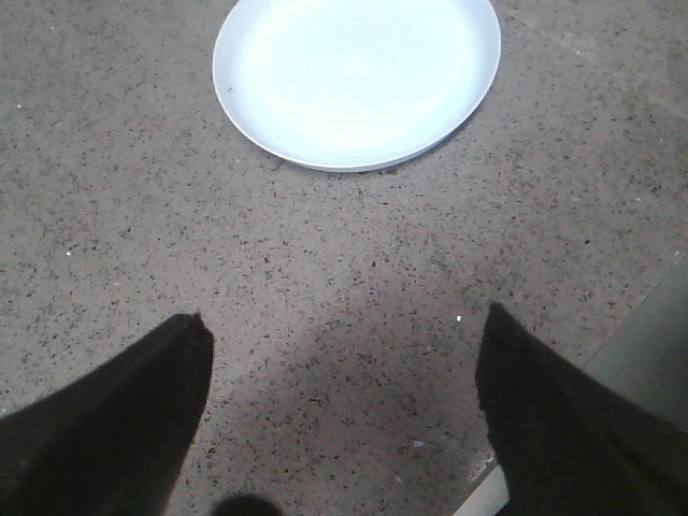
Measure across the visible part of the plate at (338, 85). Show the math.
Actual span ≈ 17.2 cm
Edges: (215, 86), (489, 86)
Span in the image = 489 - 215 = 274 px
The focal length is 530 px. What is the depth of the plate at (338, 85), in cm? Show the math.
Depth = focal length · actual span / span in the image = 530 · 17.2 / 274 = 33.3 cm
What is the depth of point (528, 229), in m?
0.29
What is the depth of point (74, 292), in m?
0.31
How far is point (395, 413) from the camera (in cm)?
26.1
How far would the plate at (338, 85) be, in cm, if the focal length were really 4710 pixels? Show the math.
Depth = focal length · actual span / span in the image = 4710 · 17.2 / 274 = 295.7 cm
